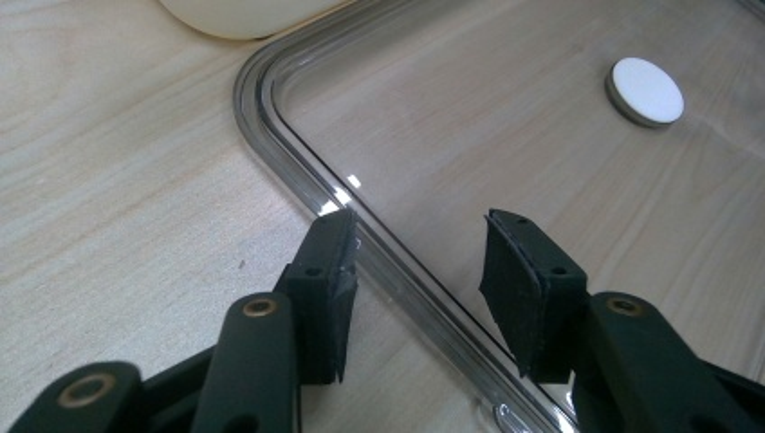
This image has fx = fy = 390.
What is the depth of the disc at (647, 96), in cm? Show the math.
Actual size ≈ 3.6 cm
Endpoints: (614, 63), (673, 122)
Size in the image = √((673 − 614)² + (122 − 63)²) = 83 px
Distance from the camera = focal length × actual size ÷ size in the image = 390 × 3.6 ÷ 83 = 16.9 cm
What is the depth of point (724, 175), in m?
0.173
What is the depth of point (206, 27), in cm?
12.6
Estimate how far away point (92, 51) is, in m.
0.120
